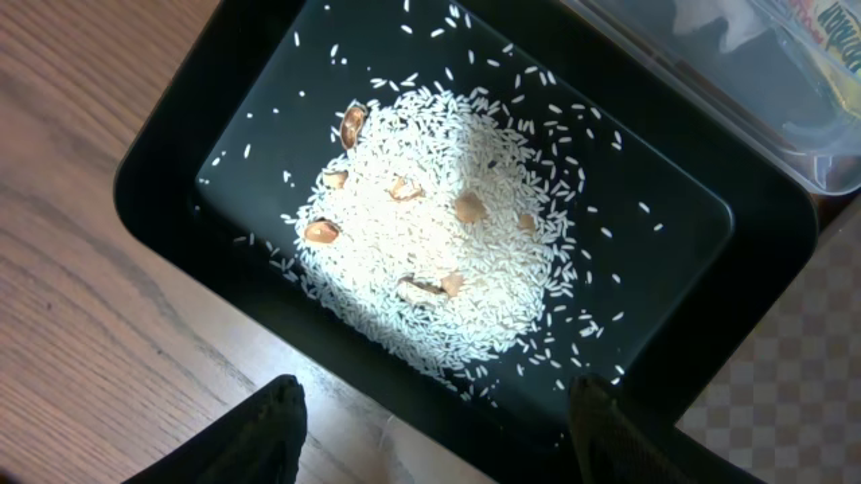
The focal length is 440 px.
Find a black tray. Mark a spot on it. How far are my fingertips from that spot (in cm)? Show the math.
Where the fingertips would meet: pixel (429, 398), depth ~ 9.5 cm
Black tray: pixel (706, 269), depth ~ 23.0 cm
Forward = object depth - fingertip depth = 23.0 - 9.5 = 13.5 cm
Right of the fingertips ~ 14.6 cm
Down from the fingertips ~ -2.0 cm
Straight-line distance = sqrt(forward**2 + right**2 + down**2) = sqrt(13.5**2 + 14.6**2 + (-2.0)**2) = 20.0 cm
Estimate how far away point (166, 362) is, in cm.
24.5
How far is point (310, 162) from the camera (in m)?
0.23
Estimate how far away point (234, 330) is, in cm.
24.2
